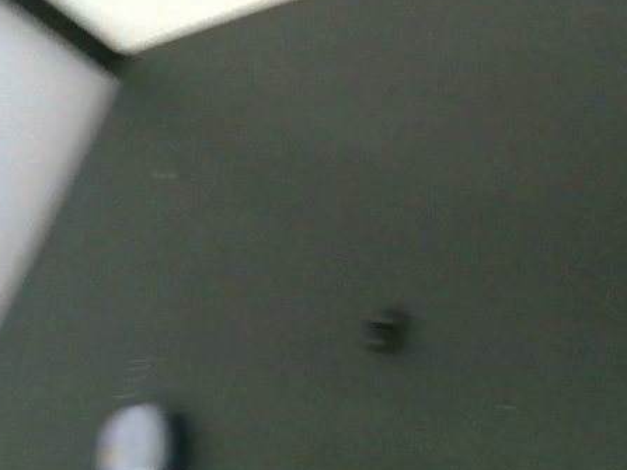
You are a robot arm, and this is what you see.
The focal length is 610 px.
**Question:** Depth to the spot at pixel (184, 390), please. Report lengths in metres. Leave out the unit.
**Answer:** 0.446

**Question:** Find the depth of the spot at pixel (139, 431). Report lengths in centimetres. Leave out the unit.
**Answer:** 41.9

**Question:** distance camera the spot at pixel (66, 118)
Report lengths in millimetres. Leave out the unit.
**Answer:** 789

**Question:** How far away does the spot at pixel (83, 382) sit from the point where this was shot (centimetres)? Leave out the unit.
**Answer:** 52.5

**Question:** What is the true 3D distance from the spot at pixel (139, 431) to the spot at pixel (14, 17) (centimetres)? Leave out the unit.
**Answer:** 55.5

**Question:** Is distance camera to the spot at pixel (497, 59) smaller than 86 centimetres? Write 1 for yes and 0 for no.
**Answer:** 1

